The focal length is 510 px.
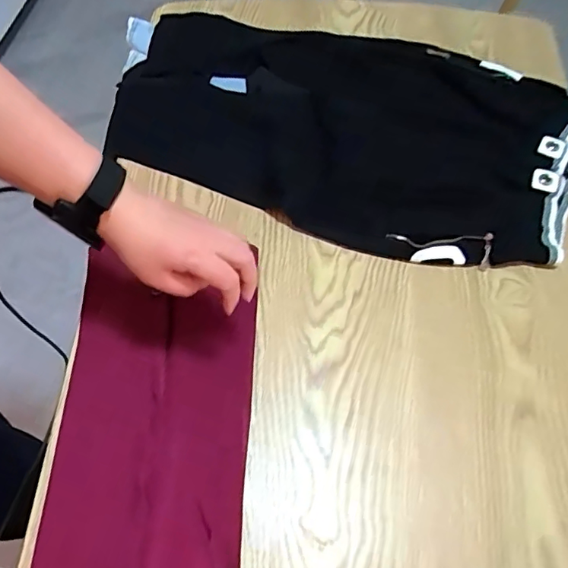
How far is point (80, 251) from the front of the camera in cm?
138.0

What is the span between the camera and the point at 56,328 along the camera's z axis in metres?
1.386

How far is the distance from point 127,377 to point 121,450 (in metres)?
0.074

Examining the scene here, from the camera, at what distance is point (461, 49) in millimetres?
856

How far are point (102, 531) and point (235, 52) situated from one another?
0.636 m

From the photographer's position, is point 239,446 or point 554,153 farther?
point 554,153

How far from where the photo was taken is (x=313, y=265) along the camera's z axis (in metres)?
0.598

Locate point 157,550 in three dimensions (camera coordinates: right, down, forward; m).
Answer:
(-0.115, 0.241, 0.430)

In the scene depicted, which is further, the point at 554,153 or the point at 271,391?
the point at 554,153

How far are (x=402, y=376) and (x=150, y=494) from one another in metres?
0.272

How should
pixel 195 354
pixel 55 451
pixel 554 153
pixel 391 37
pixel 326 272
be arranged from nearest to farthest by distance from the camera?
1. pixel 55 451
2. pixel 195 354
3. pixel 326 272
4. pixel 554 153
5. pixel 391 37

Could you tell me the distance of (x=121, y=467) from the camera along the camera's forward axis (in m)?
0.464

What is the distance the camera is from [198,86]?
71.7 cm

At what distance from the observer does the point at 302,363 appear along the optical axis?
52.9cm

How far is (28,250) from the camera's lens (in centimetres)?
137.8

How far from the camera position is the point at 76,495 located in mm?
444

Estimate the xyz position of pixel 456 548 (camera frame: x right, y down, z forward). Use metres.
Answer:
(0.149, 0.235, 0.459)

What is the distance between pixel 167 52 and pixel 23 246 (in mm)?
898

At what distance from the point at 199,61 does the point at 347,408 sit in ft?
1.692

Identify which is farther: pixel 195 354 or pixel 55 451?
pixel 195 354

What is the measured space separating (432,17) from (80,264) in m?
1.032

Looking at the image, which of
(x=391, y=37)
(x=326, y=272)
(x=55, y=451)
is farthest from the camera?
(x=391, y=37)

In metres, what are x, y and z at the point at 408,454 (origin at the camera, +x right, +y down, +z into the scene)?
(0.115, 0.164, 0.495)
